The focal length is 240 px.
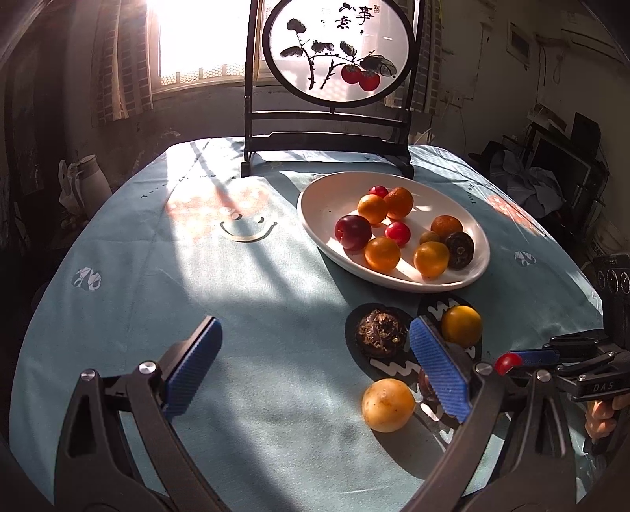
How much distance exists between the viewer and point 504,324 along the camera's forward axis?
0.201 meters

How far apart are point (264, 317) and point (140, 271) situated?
0.151 metres

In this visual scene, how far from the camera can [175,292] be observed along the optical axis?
0.204 m

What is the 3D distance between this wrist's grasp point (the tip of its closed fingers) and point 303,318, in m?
0.078

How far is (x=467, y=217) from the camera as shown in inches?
12.34

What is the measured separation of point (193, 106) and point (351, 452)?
1.207m

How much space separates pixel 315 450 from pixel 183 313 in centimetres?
15.8

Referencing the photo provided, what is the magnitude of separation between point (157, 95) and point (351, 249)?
1.138 metres

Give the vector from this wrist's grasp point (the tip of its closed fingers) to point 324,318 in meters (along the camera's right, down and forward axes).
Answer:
(0.009, 0.025, 0.076)

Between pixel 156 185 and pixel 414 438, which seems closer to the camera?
pixel 414 438

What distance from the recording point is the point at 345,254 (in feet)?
0.856

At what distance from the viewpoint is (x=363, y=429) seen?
0.437 ft

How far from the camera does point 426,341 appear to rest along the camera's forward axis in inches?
3.76

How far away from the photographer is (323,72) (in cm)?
39.1

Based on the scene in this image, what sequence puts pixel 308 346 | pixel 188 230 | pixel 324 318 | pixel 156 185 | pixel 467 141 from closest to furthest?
pixel 308 346 < pixel 324 318 < pixel 188 230 < pixel 156 185 < pixel 467 141

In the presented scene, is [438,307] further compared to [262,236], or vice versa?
[262,236]

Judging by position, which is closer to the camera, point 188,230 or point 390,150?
point 188,230

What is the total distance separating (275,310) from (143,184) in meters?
0.364

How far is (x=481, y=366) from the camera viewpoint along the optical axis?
66mm

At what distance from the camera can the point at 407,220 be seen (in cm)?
33.3

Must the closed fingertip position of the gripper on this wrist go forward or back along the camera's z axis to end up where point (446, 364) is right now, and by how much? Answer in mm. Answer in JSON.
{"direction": "back", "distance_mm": 55}

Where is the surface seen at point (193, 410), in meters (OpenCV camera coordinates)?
(-0.088, 0.116, 0.130)

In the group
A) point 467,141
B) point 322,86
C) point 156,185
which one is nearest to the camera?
point 156,185

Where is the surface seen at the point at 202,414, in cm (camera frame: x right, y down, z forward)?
(-8.0, 11.7, 12.9)

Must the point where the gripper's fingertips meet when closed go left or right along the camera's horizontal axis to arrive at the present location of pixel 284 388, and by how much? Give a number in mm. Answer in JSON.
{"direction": "left", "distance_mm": 22}

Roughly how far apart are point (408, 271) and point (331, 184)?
18.1 cm

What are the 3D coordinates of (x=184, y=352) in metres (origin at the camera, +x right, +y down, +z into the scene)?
(-0.051, 0.040, 0.078)
